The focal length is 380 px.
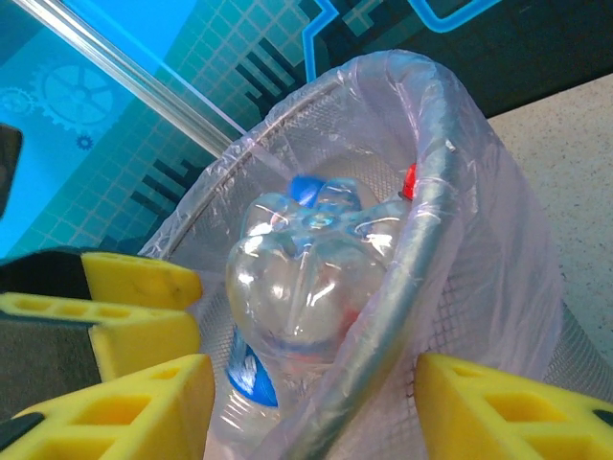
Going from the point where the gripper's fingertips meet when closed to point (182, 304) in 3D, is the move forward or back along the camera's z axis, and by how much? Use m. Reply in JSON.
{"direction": "forward", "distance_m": 0.113}

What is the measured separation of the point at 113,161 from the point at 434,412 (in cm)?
81.2

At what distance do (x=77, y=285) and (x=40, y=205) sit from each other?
0.61 m

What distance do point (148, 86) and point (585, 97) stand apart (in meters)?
0.76

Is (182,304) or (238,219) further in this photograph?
(238,219)

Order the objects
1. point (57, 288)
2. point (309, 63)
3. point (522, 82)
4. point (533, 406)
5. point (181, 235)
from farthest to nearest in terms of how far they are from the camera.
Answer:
point (309, 63)
point (522, 82)
point (181, 235)
point (57, 288)
point (533, 406)

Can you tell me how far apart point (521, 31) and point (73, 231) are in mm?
773

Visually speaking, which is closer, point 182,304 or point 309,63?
point 182,304

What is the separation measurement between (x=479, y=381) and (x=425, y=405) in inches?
0.70

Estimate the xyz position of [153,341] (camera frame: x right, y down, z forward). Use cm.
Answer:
(-4.9, 3.4, 11.9)

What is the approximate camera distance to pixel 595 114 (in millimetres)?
409

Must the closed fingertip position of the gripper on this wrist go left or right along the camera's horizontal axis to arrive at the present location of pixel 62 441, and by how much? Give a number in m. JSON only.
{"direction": "left", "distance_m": 0.039}

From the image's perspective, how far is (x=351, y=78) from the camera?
0.664 feet

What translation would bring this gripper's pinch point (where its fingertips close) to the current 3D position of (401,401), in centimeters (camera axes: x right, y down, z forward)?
(2.2, 0.7, 0.1)

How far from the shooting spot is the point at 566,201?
37.7 centimetres

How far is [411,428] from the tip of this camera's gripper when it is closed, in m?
0.03

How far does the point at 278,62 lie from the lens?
624 mm

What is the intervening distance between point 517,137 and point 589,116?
0.257ft

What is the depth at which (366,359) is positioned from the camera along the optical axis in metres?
0.08

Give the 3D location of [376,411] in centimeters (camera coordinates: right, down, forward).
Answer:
(1.7, 4.4, 9.2)

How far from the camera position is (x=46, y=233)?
0.67 metres

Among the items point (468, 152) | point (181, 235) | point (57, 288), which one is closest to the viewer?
point (468, 152)

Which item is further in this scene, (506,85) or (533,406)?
(506,85)

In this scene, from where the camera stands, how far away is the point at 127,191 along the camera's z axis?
2.500 ft

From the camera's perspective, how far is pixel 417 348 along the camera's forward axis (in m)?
0.09

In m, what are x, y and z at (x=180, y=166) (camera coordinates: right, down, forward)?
(-0.283, -0.150, 0.832)

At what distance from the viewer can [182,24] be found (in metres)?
0.64
